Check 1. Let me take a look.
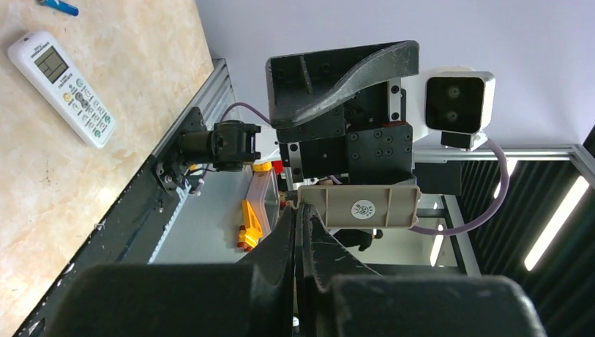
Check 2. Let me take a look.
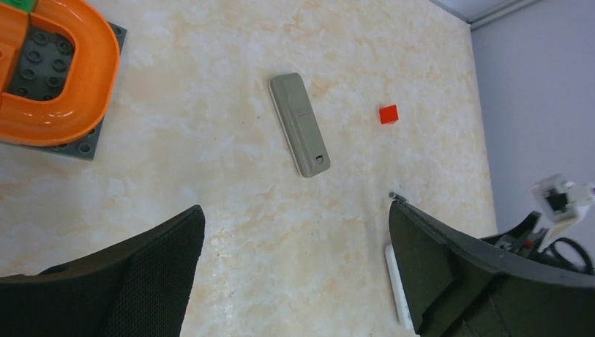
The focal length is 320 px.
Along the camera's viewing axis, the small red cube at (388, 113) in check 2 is 52 centimetres out.
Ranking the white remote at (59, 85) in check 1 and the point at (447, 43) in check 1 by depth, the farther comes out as the point at (447, 43) in check 1.
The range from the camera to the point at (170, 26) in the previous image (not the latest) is 57 centimetres.
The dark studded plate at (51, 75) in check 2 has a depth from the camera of 26 centimetres.
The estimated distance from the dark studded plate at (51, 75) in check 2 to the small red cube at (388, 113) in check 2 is 44 centimetres.
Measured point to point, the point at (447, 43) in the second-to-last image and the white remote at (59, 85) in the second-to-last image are 74 centimetres apart.
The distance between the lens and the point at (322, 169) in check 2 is 41 centimetres.
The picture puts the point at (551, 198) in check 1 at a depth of 236 centimetres.
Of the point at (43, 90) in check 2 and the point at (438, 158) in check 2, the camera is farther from the point at (438, 158) in check 2.
